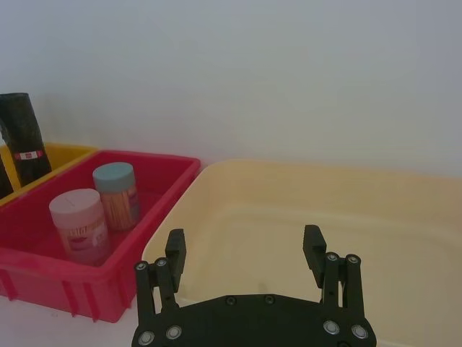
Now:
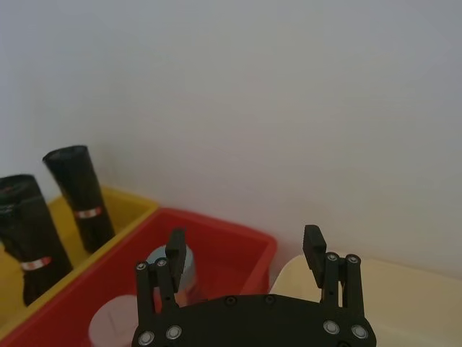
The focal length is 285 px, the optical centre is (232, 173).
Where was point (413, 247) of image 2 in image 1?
[292, 148]
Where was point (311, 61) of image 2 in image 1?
[214, 12]
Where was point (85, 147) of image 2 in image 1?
[26, 93]
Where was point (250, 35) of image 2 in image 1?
out of view
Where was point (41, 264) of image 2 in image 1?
out of view
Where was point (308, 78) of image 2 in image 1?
[213, 25]
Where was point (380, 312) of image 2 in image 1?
[275, 199]
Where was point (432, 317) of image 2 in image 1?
[307, 194]
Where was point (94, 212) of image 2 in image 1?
[34, 154]
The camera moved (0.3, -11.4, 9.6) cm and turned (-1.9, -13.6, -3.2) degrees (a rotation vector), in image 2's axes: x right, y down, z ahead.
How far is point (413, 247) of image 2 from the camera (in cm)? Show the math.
Match in image 1: (292, 148)
Lens distortion: small
With the camera's turn undone = (292, 148) rotated by (1.9, 13.6, 3.2) degrees = (370, 142)
Shift in y = 142 - 247 = -105 px
Pixels from centre = 142 - 173 = -31 px
Depth = (focal length · move down - pixels from centre · move ahead) / shift = (285 · (-11.4) - (-31) · 9.6) / (-105) = (-3249 - (-297.6)) / (-105) = -2951.4 / (-105) = 28.1 cm
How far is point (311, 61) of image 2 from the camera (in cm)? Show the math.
Match in image 1: (214, 12)
Lens distortion: small
With the camera's turn undone = (214, 12) rotated by (1.9, 13.6, 3.2) degrees = (292, -3)
Shift in y = -3 - 61 = -64 px
Pixels from centre = -3 - 173 = -176 px
Depth = (focal length · move down - pixels from centre · move ahead) / shift = (285 · (-11.4) - (-176) · 9.6) / (-64) = (-3249 - (-1689.6)) / (-64) = -1559.4 / (-64) = 24.4 cm
